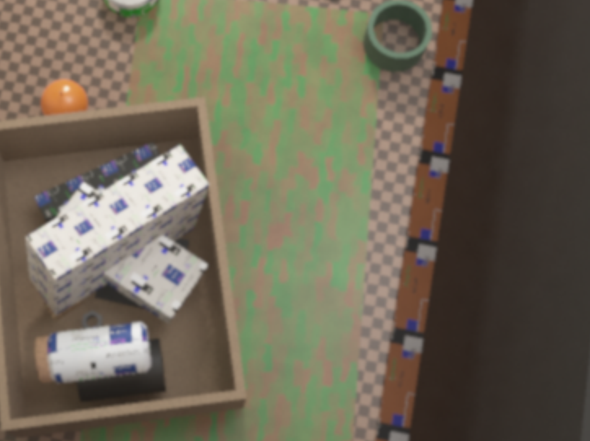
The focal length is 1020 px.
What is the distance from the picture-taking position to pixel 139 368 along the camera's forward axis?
123.9cm

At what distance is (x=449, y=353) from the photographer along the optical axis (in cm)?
200.9

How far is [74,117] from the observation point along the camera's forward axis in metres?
1.320

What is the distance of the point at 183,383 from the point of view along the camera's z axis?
4.429 ft

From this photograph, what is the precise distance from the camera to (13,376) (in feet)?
4.171

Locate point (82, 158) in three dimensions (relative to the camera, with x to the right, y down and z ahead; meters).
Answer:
(-0.301, -0.088, 1.428)

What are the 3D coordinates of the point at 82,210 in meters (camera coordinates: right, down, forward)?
(-0.257, -0.012, 1.216)

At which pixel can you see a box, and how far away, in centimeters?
(114, 228), 121.7 centimeters

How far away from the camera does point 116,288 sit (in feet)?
4.361

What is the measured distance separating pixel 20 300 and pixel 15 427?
218mm

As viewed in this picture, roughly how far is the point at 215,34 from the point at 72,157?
27.9 cm

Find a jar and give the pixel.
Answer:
(93,353)

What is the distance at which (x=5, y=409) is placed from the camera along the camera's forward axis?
120.7 centimetres

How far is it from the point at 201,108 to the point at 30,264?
0.301 metres

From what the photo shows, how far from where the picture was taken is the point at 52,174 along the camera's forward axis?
1.418m
